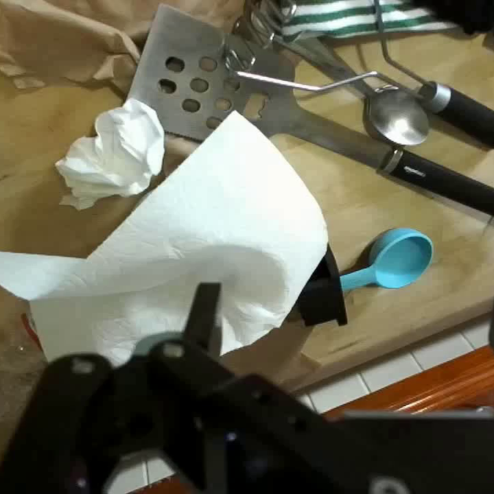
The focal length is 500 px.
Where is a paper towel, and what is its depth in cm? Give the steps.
Location: (108, 167)
Endpoints: (56, 167), (163, 138)
Size in the image = √((163 - 56)² + (167 - 138)²) = 111 px
Actual size ≈ 8.3 cm
Distance = focal length · actual size / size in the image = 500 · 8.3 / 111 = 37.4 cm
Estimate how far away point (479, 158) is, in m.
0.520
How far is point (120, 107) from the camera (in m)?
0.382
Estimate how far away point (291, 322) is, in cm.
57.5
